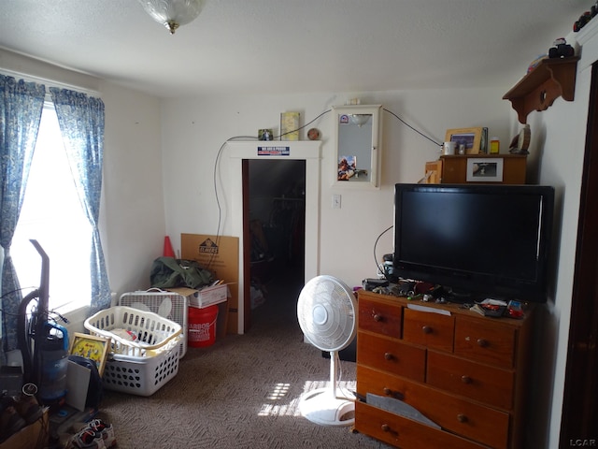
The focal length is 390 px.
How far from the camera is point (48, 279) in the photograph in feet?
7.53

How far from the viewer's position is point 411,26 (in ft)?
5.66

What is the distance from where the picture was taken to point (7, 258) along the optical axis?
2.24 m

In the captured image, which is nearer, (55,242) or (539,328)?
(539,328)

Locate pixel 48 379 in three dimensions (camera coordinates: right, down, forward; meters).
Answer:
(-1.48, 0.91, 2.29)

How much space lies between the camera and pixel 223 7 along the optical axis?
61.1 inches

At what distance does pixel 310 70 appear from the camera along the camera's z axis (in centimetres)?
251

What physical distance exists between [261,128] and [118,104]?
1149mm

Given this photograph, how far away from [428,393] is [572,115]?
4.80 feet

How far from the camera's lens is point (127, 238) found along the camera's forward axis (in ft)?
10.7

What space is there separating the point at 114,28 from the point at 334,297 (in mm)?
1754

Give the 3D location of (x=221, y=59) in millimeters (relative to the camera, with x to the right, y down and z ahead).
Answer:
(-451, -964, 2268)

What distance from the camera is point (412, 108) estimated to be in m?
3.02

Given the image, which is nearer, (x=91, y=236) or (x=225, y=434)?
(x=225, y=434)

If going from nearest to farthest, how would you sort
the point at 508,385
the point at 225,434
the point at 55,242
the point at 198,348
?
the point at 508,385 → the point at 225,434 → the point at 55,242 → the point at 198,348

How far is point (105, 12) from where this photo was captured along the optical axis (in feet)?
5.29

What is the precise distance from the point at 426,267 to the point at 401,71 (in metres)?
1.27

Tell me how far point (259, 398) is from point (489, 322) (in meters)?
1.58

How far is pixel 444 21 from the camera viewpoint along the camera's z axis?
5.50 feet

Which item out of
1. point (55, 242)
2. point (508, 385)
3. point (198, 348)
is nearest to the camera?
point (508, 385)

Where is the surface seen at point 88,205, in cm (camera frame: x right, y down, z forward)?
(-151, -14, 279)

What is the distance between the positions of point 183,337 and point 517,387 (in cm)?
232

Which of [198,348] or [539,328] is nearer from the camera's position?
[539,328]
